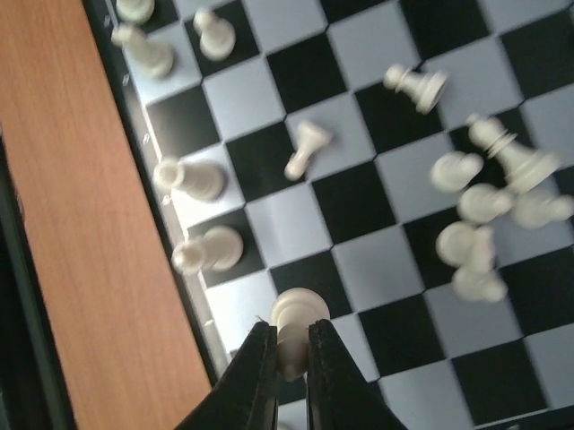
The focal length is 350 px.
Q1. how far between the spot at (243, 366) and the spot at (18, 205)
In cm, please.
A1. approximately 20.9cm

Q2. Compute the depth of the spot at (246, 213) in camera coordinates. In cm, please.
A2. approximately 16.4cm

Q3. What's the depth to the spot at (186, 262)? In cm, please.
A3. approximately 12.2cm

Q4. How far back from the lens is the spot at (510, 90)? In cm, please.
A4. approximately 14.8cm

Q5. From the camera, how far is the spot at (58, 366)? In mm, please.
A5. approximately 207mm

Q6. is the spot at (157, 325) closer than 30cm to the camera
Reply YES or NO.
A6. YES

